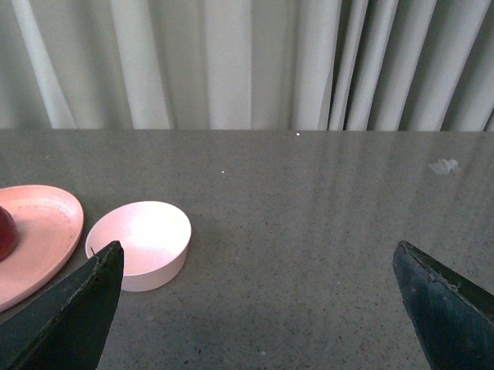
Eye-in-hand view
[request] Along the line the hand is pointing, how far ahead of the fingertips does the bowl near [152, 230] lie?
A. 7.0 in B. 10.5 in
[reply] B. 10.5 in
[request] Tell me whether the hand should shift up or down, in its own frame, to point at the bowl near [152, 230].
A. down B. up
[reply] A. down
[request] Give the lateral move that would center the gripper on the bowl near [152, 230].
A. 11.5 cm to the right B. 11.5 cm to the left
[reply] B. 11.5 cm to the left
